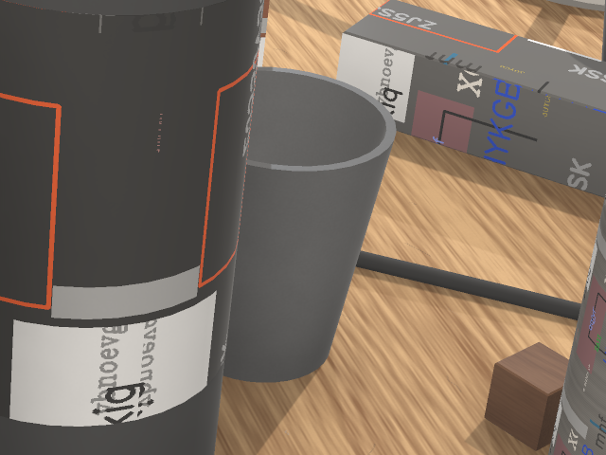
### Distance from camera to the cube at pixel (527, 394): does it exceed 40 cm? (yes/no)
Yes

### Check which of the surface at (111, 59) and the cup at pixel (301, 219) is farther from the camera.
The cup at pixel (301, 219)

### What's the camera's distance to the surface at (99, 245)?
About 44.6 cm

### The cube at pixel (527, 394) from the surface at (155, 418), distance?
About 12.6 cm

### For this image, determine the depth of the surface at (321, 42).
About 80.5 cm

### Need depth of the surface at (107, 332) from the camera.
About 45.9 cm

